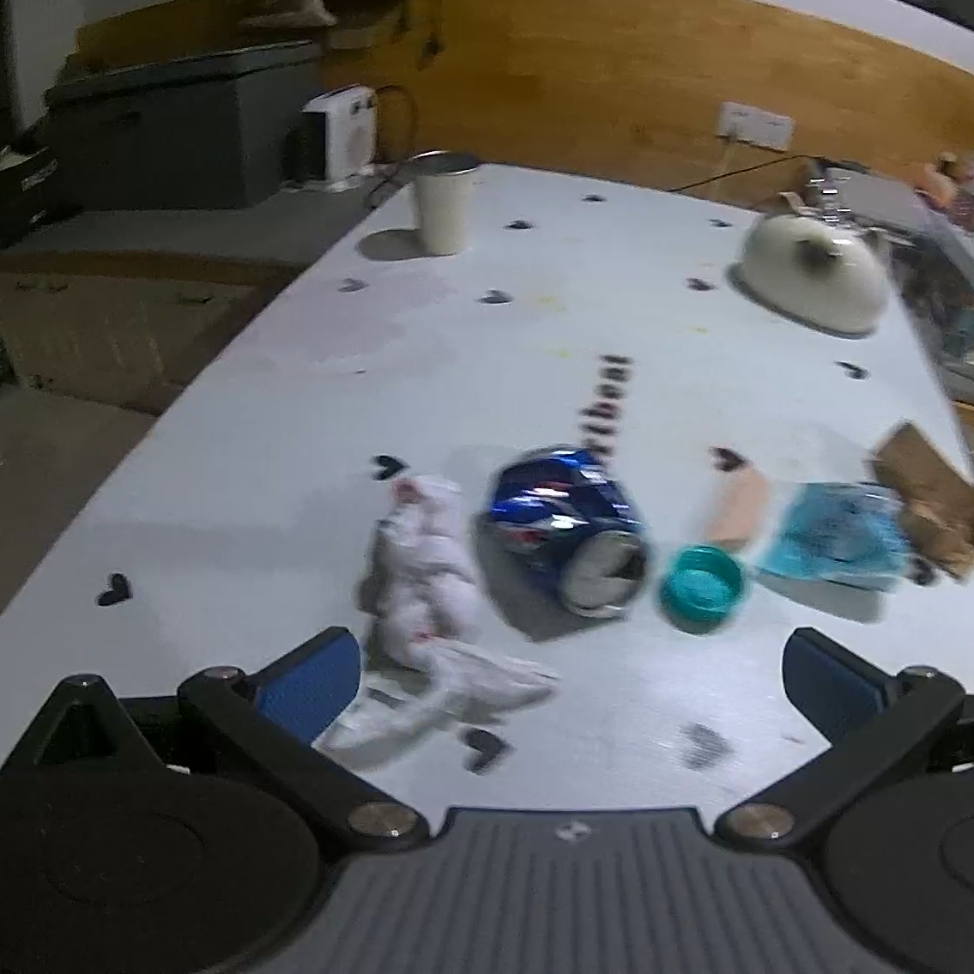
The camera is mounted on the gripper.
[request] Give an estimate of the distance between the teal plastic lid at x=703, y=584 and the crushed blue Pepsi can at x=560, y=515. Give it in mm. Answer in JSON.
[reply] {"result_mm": 102}
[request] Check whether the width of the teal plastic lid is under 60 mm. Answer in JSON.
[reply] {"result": true}
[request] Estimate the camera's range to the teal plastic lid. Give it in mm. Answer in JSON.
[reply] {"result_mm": 386}
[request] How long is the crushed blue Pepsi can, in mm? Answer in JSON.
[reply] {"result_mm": 106}
